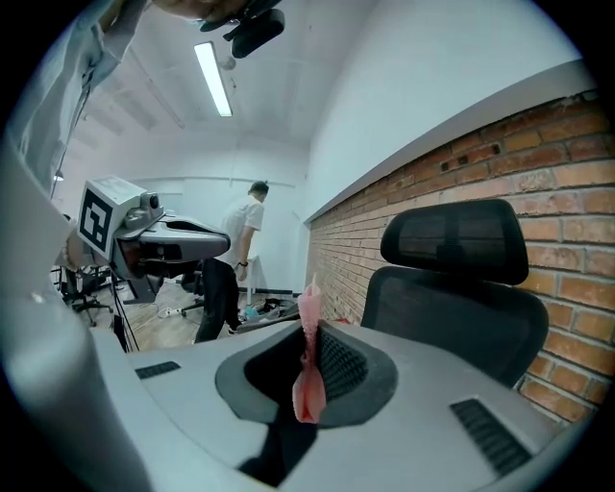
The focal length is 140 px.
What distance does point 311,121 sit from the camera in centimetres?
224.4

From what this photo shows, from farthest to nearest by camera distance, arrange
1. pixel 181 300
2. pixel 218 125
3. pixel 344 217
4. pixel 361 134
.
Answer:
pixel 218 125 > pixel 181 300 > pixel 344 217 > pixel 361 134

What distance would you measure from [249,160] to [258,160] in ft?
0.666

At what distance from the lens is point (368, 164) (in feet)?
2.211

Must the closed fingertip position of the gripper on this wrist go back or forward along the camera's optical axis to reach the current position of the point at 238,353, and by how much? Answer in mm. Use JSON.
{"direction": "back", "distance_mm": 51}

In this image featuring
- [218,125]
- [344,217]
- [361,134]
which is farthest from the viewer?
[218,125]

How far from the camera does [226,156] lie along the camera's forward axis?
8.308 ft

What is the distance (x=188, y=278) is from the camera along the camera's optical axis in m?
1.469

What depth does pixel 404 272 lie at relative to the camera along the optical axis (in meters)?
0.442

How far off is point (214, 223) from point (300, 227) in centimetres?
173.9

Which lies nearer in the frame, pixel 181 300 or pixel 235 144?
pixel 181 300

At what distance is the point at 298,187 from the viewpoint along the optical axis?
283.1 centimetres

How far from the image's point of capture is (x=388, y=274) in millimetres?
482

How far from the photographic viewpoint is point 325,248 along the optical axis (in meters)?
1.753

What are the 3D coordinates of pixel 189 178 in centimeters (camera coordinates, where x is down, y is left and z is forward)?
(-146.8, 258.3, 242.6)

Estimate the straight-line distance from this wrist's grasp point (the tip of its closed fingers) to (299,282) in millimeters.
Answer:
2842

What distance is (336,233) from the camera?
1431mm

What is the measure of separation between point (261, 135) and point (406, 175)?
330.1 cm

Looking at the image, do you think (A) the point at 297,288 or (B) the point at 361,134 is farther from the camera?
(A) the point at 297,288

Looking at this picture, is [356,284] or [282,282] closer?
[356,284]

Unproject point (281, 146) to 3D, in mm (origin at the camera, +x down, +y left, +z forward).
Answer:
(-2140, 619, 2722)

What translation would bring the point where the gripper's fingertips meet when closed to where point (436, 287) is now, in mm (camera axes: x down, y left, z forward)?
(65, -369, 222)

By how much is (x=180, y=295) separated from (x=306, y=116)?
395.3cm

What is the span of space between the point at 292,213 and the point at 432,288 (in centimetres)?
270.7

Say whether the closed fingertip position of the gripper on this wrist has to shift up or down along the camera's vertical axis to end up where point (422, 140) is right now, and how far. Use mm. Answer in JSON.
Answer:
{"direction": "up", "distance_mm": 421}

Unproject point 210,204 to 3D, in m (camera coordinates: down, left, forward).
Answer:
(-0.860, 2.014, 2.562)

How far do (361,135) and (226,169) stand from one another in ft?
9.495
